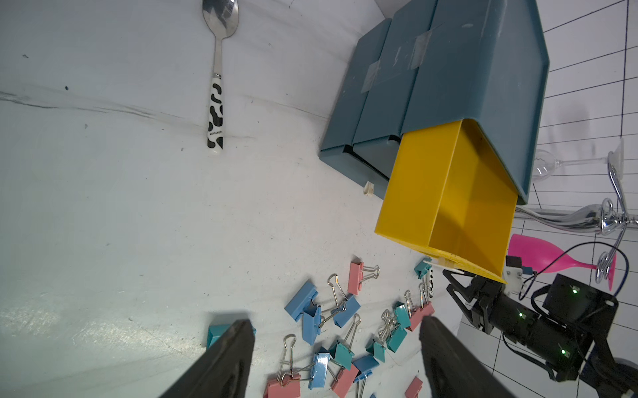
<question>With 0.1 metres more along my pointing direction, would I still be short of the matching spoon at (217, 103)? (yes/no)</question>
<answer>Yes.</answer>
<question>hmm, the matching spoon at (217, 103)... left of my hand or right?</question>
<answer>Left.</answer>
